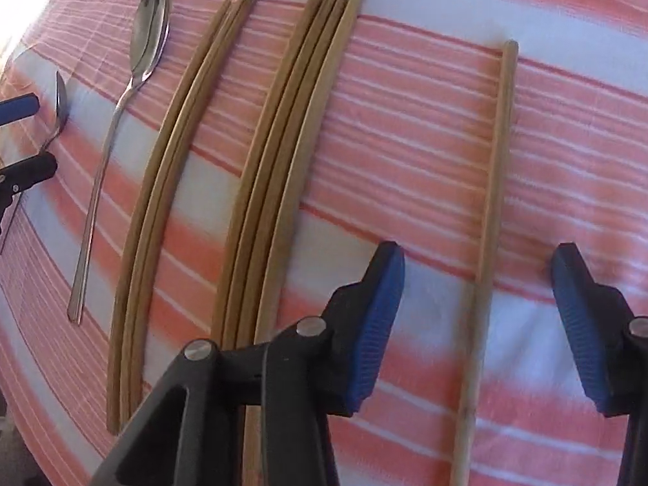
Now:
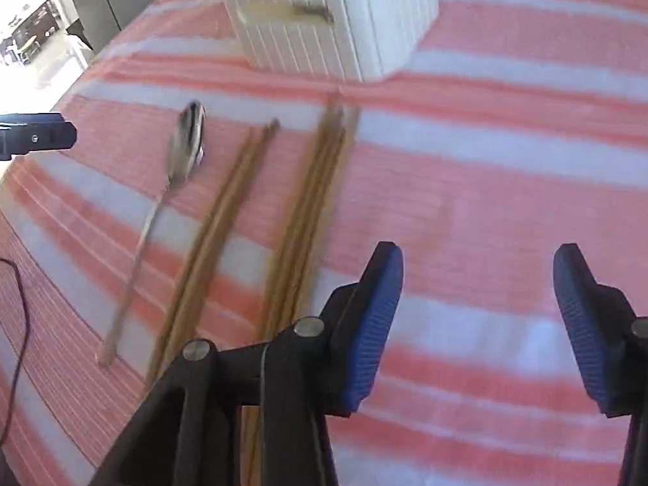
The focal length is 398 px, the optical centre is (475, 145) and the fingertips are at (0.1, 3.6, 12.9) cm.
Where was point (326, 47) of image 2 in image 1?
out of view
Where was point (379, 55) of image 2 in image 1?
out of view
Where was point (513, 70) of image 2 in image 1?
out of view
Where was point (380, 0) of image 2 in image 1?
out of view
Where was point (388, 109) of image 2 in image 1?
out of view
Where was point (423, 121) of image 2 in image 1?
out of view
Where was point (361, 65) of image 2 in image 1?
out of view
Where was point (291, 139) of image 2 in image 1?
[276, 12]
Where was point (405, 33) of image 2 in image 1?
out of view
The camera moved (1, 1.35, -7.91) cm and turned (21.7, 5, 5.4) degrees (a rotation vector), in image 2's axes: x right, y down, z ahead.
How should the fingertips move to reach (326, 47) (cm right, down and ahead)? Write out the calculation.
Same point in image 1: out of view, so can't triangulate
Depth by eye ≈ 26.3 cm
Right of the camera ≈ -10.7 cm
Down from the camera ≈ -7.0 cm
From the fingertips = (right, down, depth) − fingertips = (-10.7, -7.0, 26.3) − (0.1, 3.6, 12.9) = (-10.8, -10.6, 13.4) cm
Would the fingertips close on that exact spot? no
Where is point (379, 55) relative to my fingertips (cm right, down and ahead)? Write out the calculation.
Same point in image 1: out of view, so can't triangulate
Depth by eye ≈ 26.9 cm
Right of the camera ≈ -6.8 cm
Down from the camera ≈ -6.4 cm
From the fingertips = (right, down, depth) − fingertips = (-6.8, -6.4, 26.9) − (0.1, 3.6, 12.9) = (-6.9, -10.0, 14.0) cm
Would the fingertips close on that exact spot? no
